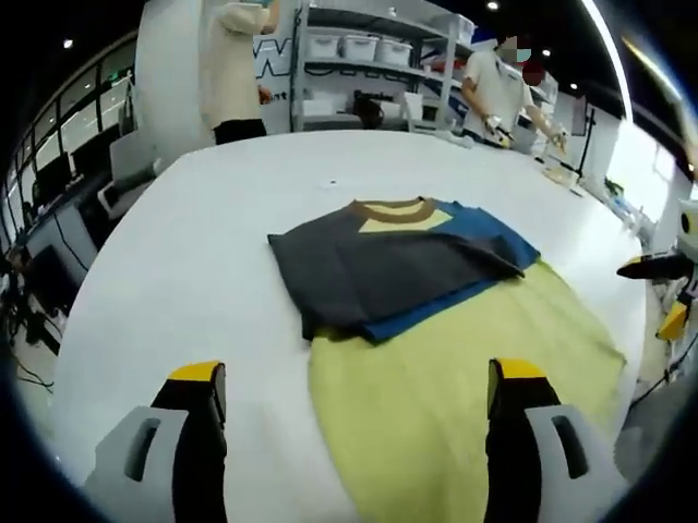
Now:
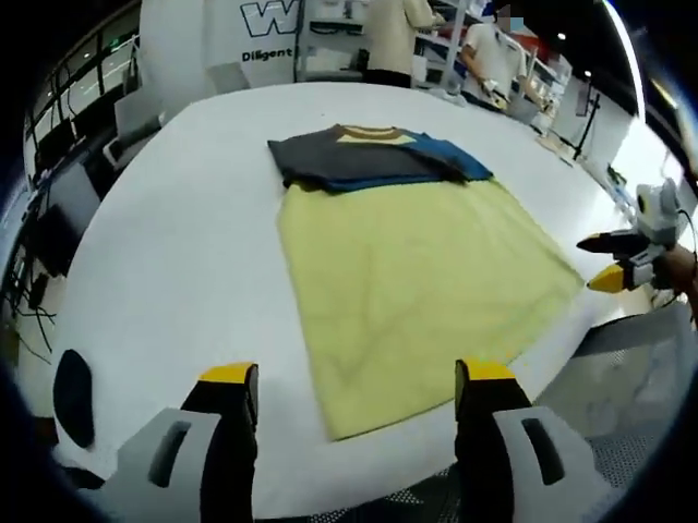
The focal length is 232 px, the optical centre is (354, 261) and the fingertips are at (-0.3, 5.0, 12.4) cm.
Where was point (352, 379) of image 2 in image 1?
out of view
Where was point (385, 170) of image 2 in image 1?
[432, 286]
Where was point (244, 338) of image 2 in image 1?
out of view
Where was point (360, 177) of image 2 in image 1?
[405, 307]
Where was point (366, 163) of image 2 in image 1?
[407, 277]
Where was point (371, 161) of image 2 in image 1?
[411, 271]
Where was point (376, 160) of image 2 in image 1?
[417, 268]
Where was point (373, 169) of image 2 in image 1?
[418, 287]
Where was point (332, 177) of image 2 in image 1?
[369, 314]
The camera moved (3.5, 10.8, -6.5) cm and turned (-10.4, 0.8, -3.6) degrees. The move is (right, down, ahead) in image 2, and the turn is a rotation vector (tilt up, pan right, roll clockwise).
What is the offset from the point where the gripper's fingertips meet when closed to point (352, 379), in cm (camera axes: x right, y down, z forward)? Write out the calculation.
Match in image 1: out of view, so can't triangulate
Estimated depth ≈ 13.8 cm
Right of the camera ≈ -0.1 cm
Down from the camera ≈ 7.7 cm
From the fingertips = (right, down, depth) - fingertips = (-0.1, 7.7, 13.8) - (-0.3, 5.0, 12.4) = (0.2, 2.7, 1.4) cm
Between the fingers? no
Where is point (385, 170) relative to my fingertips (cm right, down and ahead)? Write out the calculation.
Match in image 1: (432, 286)
Lens distortion: too large to triangulate
Estimated depth ≈ 28.8 cm
Right of the camera ≈ 4.1 cm
Down from the camera ≈ -12.0 cm
From the fingertips = (right, down, depth) - fingertips = (4.1, -12.0, 28.8) - (-0.3, 5.0, 12.4) = (4.4, -17.0, 16.4) cm
Between the fingers? no
